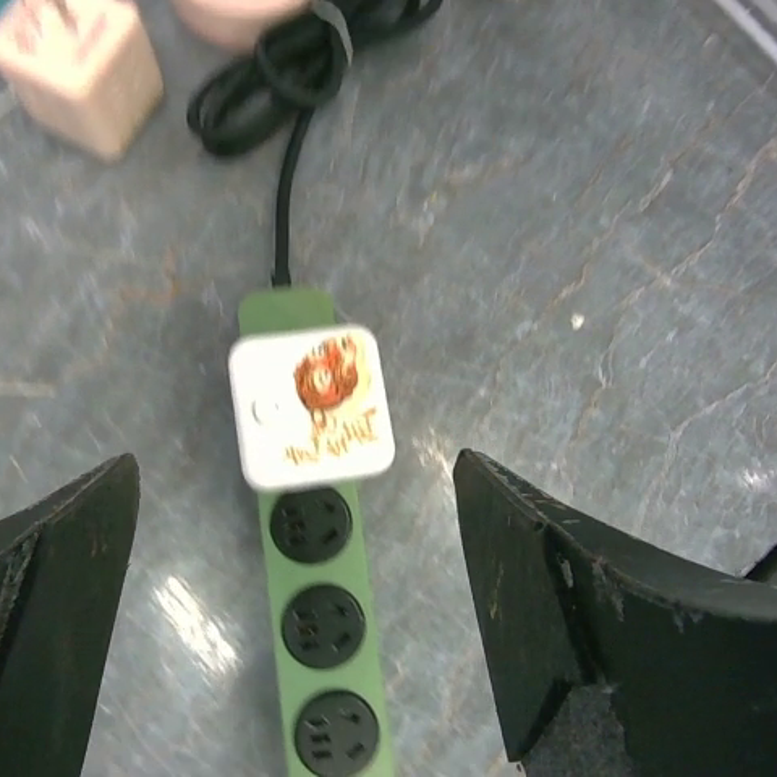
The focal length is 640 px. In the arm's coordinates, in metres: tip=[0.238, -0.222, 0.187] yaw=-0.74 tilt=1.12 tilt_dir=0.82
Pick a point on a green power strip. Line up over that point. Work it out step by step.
Green power strip: pixel (332, 708)
Spot straight below the gripper: (296, 508)
Error right in the image ≈ 0.015 m
Error up in the image ≈ -0.084 m
Image right, in the arm's axes = (cos(yaw), sin(yaw)) = (cos(-0.74), sin(-0.74)) = (0.738, -0.674)
Image up, in the arm's axes = (-sin(yaw), cos(yaw)) = (0.674, 0.738)
Move = error right × image right + error up × image up = 0.015 × (0.738, -0.674) + (-0.084) × (0.674, 0.738) = (-0.046, -0.072) m
Goal = tip + move = (0.238, -0.222) + (-0.046, -0.072) = (0.192, -0.294) m
Length of the move = √((-0.046)² + (-0.072)²) = 0.085 m
Lined up to begin with (within 0.02 m)? 0.085 ≥ 0.02, so no
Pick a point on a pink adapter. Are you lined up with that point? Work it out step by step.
Pink adapter: pixel (232, 25)
Spot straight below the gripper: (296, 508)
Error right in the image ≈ -0.034 m
Error up in the image ≈ 0.257 m
Image right, in the arm's axes = (cos(yaw), sin(yaw)) = (cos(-0.74), sin(-0.74)) = (0.738, -0.674)
Image up, in the arm's axes = (-sin(yaw), cos(yaw)) = (0.674, 0.738)
Move = error right × image right + error up × image up = -0.034 × (0.738, -0.674) + 0.257 × (0.674, 0.738) = (0.148, 0.213) m
Goal = tip + move = (0.238, -0.222) + (0.148, 0.213) = (0.386, -0.009) m
Length of the move = √(0.148² + 0.213²) = 0.259 m
Lined up (within 0.02 m)? 0.259 ≥ 0.02, so no
